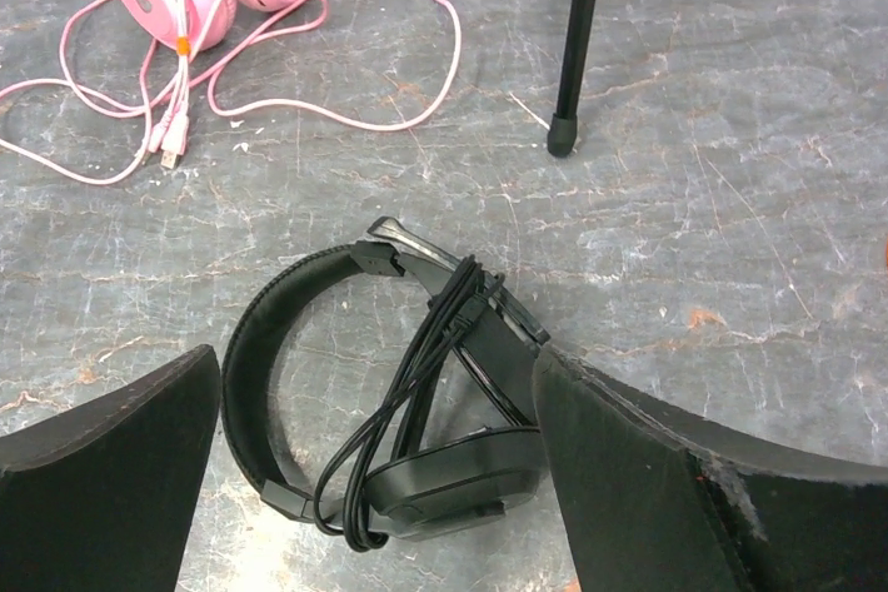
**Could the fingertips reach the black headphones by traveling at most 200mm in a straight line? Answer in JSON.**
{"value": true}

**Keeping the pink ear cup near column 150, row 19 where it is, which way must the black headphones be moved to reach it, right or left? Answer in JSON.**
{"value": "left"}

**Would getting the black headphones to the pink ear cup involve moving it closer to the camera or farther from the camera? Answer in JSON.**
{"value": "farther"}

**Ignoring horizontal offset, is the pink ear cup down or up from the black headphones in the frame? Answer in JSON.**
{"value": "up"}

